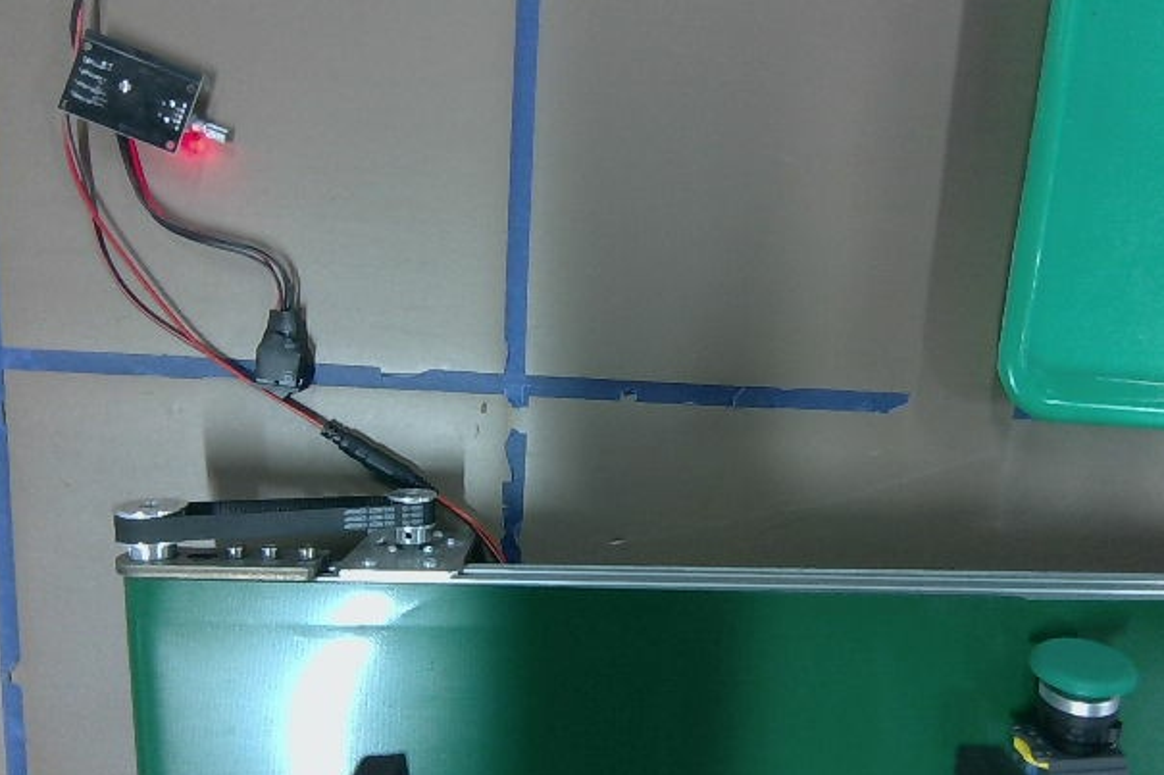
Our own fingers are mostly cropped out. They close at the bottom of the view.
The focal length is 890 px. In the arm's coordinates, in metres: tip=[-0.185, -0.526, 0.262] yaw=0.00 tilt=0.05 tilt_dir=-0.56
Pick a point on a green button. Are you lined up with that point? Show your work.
Green button: pixel (1082, 668)
Spot straight below the gripper: (613, 492)
Offset right in the picture ≈ 0.184 m
Offset up in the picture ≈ -0.062 m
Picture right, in the arm's axes = (cos(yaw), sin(yaw)) = (cos(0.00), sin(0.00)) = (1.000, 0.000)
Picture up, in the arm's axes = (-sin(yaw), cos(yaw)) = (0.000, 1.000)
Move = offset right * picture right + offset up * picture up = 0.184 * (1.000, 0.000) + (-0.062) * (0.000, 1.000) = (0.184, -0.062) m
Goal = tip + move = (-0.185, -0.526) + (0.184, -0.062) = (-0.001, -0.588) m
Distance to move = sqrt(0.184^2 + (-0.062)^2) = 0.194 m
Lined up (within 0.02 m)? 0.194 >= 0.02, so no
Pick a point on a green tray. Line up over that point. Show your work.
Green tray: pixel (1111, 297)
Spot straight below the gripper: (613, 492)
Offset right in the picture ≈ 0.234 m
Offset up in the picture ≈ 0.087 m
Picture right, in the arm's axes = (cos(yaw), sin(yaw)) = (cos(0.00), sin(0.00)) = (1.000, 0.000)
Picture up, in the arm's axes = (-sin(yaw), cos(yaw)) = (0.000, 1.000)
Move = offset right * picture right + offset up * picture up = 0.234 * (1.000, 0.000) + 0.087 * (0.000, 1.000) = (0.234, 0.087) m
Goal = tip + move = (-0.185, -0.526) + (0.234, 0.087) = (0.049, -0.439) m
Distance to move = sqrt(0.234^2 + 0.087^2) = 0.250 m
Lined up before the move (within 0.02 m)? 0.250 >= 0.02, so no
